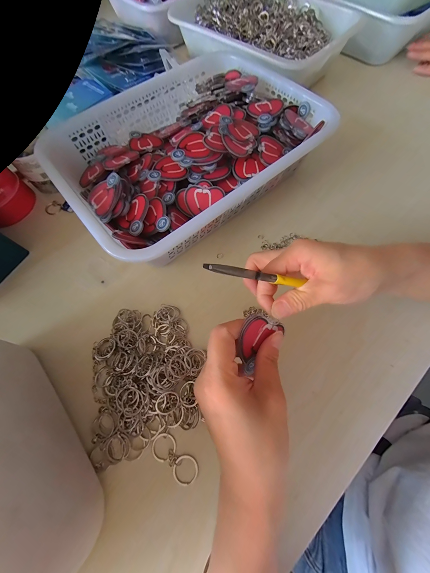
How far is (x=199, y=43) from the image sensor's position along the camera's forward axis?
41.5 cm

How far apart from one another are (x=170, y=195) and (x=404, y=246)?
0.25m

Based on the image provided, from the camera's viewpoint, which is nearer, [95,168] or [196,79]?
[95,168]

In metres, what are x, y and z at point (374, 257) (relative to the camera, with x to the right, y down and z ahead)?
(0.126, -0.023, 0.169)

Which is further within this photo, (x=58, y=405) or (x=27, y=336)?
(x=27, y=336)

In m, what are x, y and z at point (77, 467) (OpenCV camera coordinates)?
(-0.121, 0.160, 0.188)

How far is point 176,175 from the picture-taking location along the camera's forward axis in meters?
0.28

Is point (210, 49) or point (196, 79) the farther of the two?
point (210, 49)

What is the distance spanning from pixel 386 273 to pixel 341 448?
18.4 cm

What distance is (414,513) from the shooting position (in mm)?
183

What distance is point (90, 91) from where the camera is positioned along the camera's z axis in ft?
1.28

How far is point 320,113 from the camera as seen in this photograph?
0.30 m

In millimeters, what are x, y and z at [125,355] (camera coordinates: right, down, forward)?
(-103, 80, 246)

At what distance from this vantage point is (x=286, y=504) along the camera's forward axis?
0.19 meters

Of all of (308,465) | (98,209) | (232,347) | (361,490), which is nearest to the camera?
(232,347)

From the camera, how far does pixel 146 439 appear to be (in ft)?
0.73

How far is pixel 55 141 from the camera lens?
0.29m

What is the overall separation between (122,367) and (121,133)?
0.35 m

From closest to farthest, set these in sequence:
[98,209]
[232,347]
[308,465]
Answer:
[232,347], [308,465], [98,209]

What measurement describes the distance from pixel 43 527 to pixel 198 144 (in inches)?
14.62

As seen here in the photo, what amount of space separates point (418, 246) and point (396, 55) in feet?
1.88

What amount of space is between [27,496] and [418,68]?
33.58 inches

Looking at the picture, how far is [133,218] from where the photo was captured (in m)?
0.26
